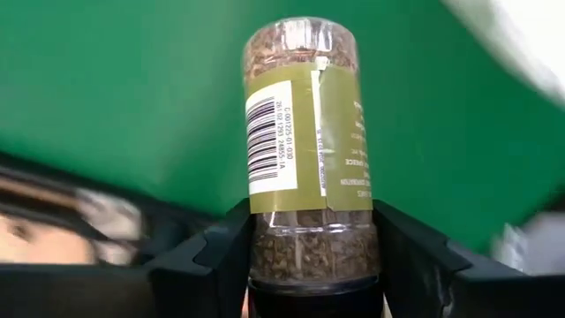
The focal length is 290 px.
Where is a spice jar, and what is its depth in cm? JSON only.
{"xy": [314, 253], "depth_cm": 7.4}
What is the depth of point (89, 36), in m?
0.217
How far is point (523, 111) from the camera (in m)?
0.240
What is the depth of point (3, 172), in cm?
27.9
